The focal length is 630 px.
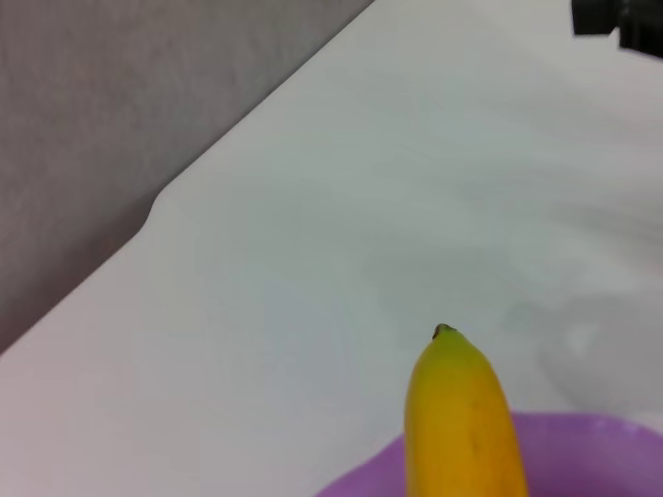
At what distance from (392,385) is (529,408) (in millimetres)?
78

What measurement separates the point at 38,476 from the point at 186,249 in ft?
0.64

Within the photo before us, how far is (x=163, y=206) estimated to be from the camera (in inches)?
21.77

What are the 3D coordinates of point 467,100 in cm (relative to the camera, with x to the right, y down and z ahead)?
(12.1, -12.7, 53.5)

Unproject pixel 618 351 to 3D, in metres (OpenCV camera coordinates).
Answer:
(0.162, 0.055, 0.351)

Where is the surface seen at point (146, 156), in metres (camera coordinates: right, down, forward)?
(-0.159, -0.085, 0.566)

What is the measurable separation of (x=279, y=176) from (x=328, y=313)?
6.26 inches

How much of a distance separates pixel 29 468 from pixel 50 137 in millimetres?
247

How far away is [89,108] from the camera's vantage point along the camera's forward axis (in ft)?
1.67

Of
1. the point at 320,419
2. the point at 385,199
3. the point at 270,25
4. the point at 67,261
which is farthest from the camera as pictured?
the point at 270,25

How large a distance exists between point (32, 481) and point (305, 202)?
0.27m

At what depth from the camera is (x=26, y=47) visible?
45.8 cm

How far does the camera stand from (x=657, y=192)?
41.6 centimetres

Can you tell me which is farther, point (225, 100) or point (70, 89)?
point (225, 100)

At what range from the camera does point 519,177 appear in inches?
18.00

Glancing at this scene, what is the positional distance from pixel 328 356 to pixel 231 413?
7.0 cm

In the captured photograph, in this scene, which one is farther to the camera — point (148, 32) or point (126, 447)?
point (148, 32)

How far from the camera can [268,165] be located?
0.55 metres

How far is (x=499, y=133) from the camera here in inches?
19.52

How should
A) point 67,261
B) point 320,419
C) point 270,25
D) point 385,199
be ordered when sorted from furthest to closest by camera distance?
point 270,25 > point 67,261 > point 385,199 > point 320,419

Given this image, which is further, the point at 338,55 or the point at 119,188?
the point at 338,55

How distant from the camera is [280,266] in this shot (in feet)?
1.53

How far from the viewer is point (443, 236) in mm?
440
